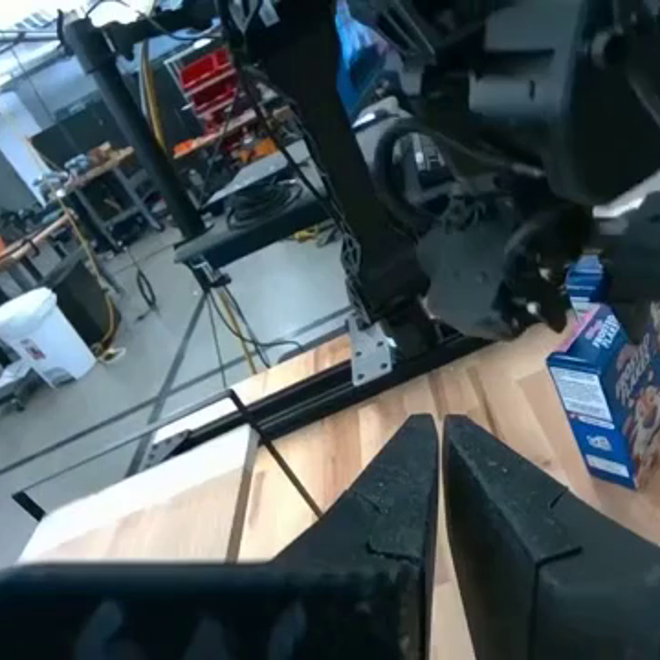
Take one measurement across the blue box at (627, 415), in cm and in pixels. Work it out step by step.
True span ≈ 13.0 cm
Edges: (587, 309), (650, 474)
Span in pixels = √((650 - 587)² + (474 - 309)²) = 177 px
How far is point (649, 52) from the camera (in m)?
0.220
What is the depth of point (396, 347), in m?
0.697
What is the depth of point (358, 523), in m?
0.066
